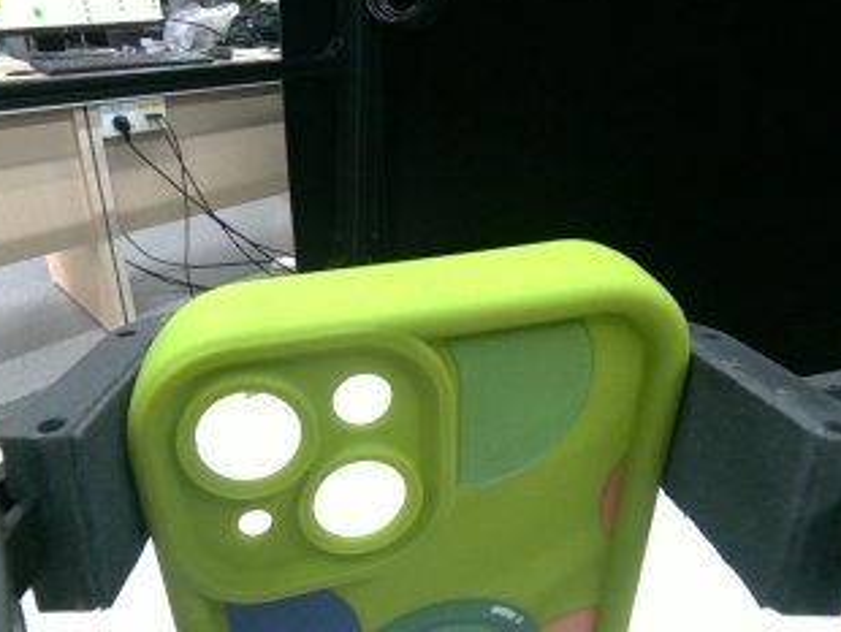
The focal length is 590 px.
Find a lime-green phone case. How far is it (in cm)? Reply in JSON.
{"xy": [402, 416], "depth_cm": 7.9}
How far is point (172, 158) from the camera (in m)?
1.61
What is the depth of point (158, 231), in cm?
233.0
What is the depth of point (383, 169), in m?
1.45
